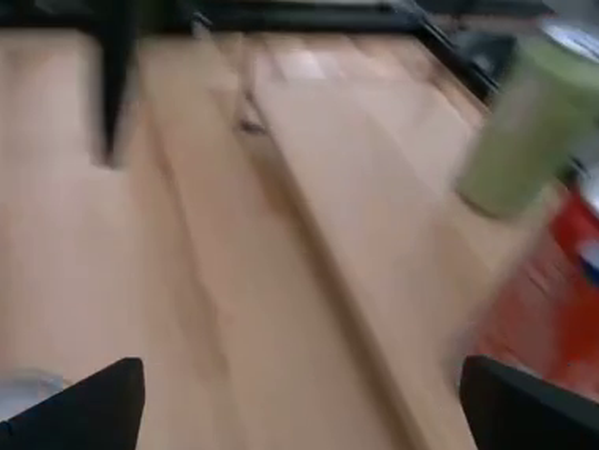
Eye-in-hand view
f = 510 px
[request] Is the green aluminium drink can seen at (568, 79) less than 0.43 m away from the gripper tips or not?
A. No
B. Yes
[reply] B
